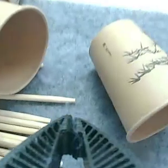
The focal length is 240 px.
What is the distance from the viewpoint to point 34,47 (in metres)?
0.228

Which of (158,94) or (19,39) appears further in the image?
(19,39)

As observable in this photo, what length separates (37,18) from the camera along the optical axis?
20.4 centimetres

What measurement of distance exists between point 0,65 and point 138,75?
0.418 ft

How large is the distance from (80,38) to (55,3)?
56mm

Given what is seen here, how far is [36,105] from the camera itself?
22.5 cm

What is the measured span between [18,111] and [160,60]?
0.129 metres

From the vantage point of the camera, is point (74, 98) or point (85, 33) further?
point (85, 33)

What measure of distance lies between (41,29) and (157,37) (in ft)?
0.453

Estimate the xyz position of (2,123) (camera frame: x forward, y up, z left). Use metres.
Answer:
(0.208, -0.033, 0.068)

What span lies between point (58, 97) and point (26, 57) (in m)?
0.049

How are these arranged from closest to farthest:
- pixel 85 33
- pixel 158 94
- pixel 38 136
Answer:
pixel 38 136 < pixel 158 94 < pixel 85 33

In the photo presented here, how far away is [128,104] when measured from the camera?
183mm

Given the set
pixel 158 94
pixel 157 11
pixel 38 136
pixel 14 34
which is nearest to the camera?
pixel 38 136

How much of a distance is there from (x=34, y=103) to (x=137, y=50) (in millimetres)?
104

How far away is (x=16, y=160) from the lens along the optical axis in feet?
0.307

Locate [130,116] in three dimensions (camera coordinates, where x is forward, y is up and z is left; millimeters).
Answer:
(181, -24, -35)

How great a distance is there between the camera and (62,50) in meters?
0.255

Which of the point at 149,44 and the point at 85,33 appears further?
the point at 85,33

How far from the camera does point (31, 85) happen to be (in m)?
0.232

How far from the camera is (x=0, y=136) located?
201mm

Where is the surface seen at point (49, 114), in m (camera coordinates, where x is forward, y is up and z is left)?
(0.223, -0.028, 0.032)

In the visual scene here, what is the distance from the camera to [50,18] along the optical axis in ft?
0.887
